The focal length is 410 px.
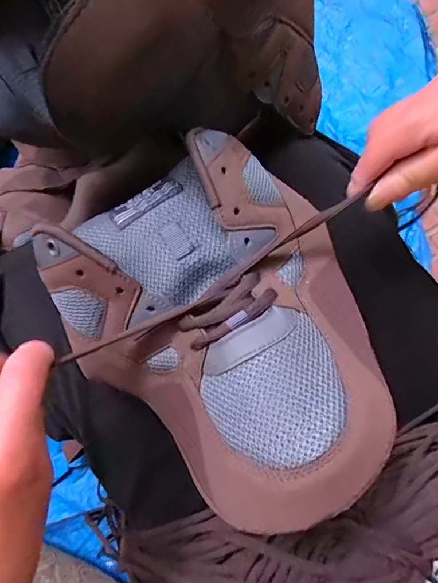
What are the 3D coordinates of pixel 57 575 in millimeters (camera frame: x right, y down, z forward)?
(-214, 376, 540)

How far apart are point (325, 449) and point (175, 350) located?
8.7 cm

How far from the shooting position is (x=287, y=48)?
25.4 centimetres

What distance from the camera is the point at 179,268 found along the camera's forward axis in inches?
8.30

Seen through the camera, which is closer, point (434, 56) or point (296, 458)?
point (296, 458)

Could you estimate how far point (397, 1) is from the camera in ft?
2.58

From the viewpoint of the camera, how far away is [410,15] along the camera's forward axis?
2.568 ft

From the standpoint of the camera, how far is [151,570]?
27.5 centimetres

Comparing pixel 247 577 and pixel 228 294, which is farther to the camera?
pixel 247 577

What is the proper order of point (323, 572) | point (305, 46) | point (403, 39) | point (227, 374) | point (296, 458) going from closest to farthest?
point (296, 458) → point (227, 374) → point (323, 572) → point (305, 46) → point (403, 39)

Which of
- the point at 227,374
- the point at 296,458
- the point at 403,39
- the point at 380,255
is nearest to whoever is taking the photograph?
the point at 296,458

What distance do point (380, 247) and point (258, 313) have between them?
0.19m

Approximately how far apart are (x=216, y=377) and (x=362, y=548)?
15.8 centimetres

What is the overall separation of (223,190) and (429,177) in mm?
109

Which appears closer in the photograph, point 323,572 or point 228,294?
point 228,294

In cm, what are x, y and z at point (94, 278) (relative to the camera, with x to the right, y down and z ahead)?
(-6.1, -0.6, 20.2)

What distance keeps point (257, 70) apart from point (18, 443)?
233 millimetres

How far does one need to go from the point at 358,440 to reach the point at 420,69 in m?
0.82

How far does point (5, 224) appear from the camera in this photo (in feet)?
1.26

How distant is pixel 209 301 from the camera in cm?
20.4

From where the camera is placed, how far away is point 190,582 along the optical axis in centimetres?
25.8

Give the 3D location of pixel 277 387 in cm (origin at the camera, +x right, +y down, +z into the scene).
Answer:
(2.6, 4.3, 18.2)

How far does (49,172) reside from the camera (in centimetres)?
41.7
